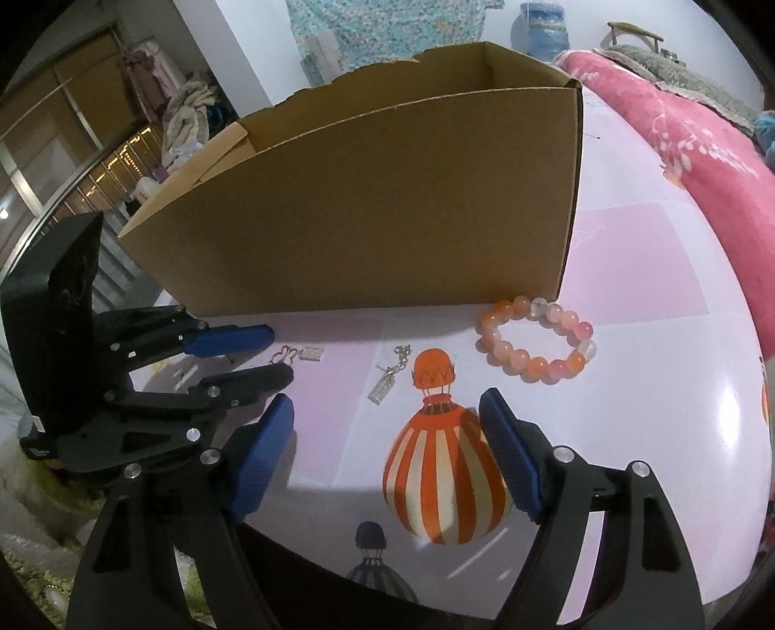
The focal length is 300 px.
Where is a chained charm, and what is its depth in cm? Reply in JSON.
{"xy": [388, 378], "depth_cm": 15.2}
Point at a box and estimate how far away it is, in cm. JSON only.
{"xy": [388, 203], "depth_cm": 11.0}
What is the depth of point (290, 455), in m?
0.14
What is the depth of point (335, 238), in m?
0.13
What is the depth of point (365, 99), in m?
0.24
